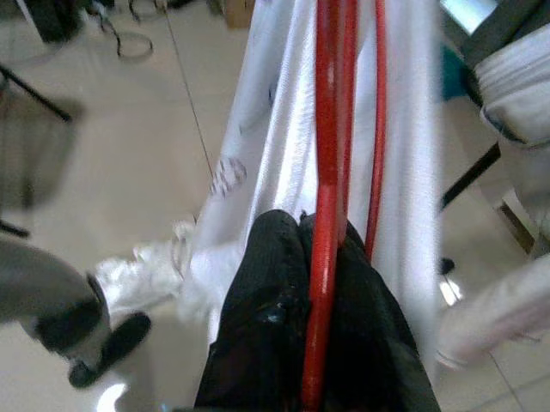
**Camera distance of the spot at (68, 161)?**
0.961 m.

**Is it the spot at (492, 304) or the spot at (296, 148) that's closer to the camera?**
The spot at (296, 148).

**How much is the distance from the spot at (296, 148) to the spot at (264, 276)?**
0.065 m.

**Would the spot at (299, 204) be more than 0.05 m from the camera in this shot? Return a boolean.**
True

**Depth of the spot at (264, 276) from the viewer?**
0.063 m.

